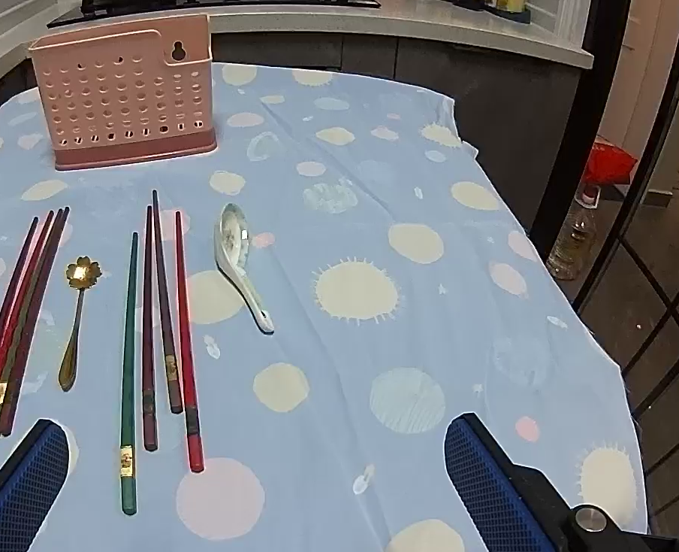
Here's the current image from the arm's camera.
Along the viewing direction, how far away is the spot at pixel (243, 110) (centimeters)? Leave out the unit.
56.7
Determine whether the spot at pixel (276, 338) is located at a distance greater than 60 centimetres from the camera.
no
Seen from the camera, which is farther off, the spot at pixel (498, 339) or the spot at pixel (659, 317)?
spot at pixel (659, 317)
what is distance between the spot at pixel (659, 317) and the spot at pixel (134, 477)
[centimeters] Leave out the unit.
188.6
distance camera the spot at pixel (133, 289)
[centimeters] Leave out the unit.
31.9
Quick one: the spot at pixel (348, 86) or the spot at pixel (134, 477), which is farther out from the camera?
spot at pixel (348, 86)
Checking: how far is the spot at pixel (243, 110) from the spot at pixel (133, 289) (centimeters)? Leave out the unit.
33.6
